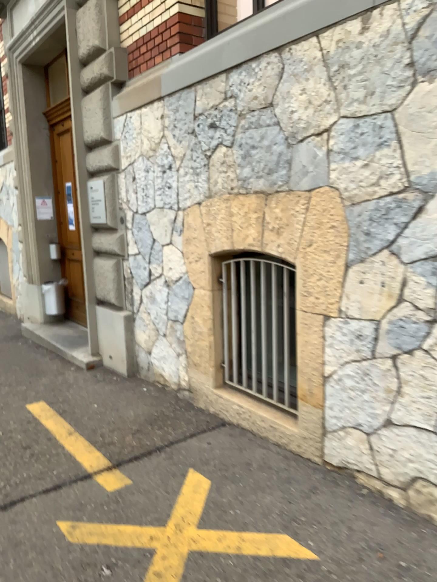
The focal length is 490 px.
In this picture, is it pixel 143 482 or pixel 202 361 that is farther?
pixel 202 361

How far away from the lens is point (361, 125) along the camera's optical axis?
7.52 ft

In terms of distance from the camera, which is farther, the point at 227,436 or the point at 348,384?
the point at 227,436

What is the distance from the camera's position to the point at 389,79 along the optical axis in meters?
2.14

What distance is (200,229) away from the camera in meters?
3.48

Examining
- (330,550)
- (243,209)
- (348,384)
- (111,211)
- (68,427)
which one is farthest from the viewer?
(111,211)

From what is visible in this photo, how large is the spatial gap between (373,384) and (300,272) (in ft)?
2.32

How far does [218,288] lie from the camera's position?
3.51m

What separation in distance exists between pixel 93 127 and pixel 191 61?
181 centimetres

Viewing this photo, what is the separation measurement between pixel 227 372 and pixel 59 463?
129 cm

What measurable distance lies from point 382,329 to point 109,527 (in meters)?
1.60

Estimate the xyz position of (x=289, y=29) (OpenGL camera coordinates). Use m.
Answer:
(0.38, 1.35, -2.59)

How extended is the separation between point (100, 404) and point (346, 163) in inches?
108

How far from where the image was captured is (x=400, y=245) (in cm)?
218

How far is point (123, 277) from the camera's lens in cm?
459

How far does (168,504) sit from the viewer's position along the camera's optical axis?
8.27ft

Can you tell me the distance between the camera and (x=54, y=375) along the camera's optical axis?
4898mm

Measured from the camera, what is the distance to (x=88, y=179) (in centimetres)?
496

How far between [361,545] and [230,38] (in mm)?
2844

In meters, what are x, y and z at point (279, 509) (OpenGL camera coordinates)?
(0.31, -1.10, -2.40)

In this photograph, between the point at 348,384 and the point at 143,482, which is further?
the point at 143,482

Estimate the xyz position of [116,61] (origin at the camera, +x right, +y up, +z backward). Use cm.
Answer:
(-90, 198, -435)

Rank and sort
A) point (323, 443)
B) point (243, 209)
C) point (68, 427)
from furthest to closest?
point (68, 427) → point (243, 209) → point (323, 443)
